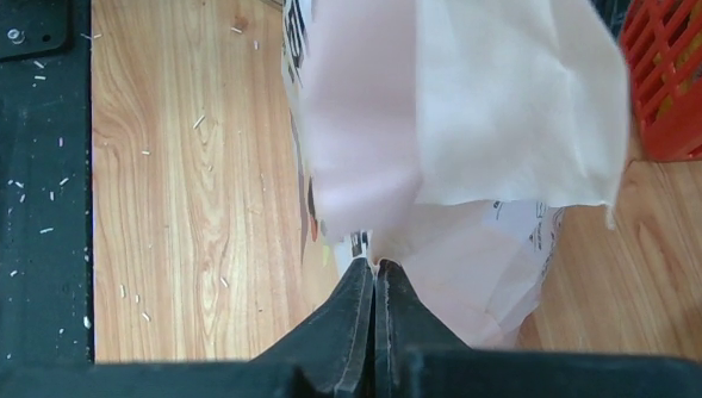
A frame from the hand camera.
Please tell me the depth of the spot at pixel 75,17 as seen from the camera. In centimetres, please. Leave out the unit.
40.7
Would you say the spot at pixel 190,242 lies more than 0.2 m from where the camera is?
Yes
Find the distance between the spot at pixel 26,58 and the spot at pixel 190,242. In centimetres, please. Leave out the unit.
19.9
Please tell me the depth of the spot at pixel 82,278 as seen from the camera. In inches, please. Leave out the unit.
13.3
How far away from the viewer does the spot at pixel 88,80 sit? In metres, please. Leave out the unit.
0.391
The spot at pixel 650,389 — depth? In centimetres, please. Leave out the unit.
3.1
